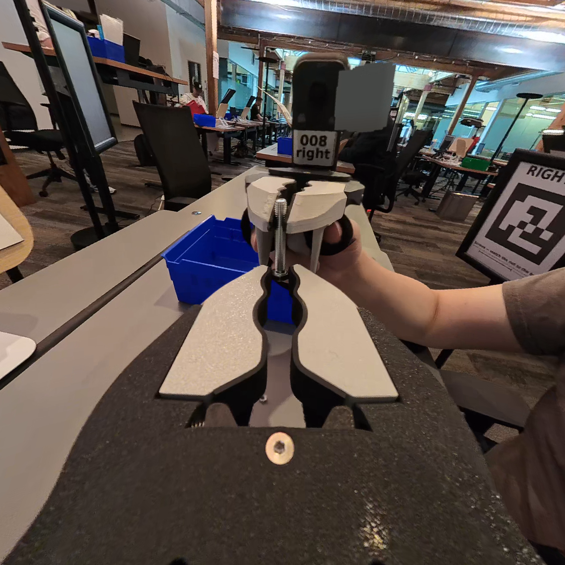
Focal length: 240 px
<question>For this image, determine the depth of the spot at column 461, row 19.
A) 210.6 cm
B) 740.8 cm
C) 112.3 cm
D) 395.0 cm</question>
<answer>D</answer>
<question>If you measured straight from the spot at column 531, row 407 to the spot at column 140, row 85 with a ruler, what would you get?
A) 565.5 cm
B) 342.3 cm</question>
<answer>B</answer>
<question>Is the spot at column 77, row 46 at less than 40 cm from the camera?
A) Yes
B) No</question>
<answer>B</answer>
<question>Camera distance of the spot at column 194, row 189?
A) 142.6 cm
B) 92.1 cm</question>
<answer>A</answer>
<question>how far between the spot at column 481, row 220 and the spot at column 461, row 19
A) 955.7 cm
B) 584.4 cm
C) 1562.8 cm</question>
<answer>B</answer>
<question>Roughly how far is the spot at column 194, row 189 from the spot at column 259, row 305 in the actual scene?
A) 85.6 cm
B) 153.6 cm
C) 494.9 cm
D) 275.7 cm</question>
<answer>B</answer>
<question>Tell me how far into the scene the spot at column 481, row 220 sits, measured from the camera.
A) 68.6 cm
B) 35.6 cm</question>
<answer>A</answer>
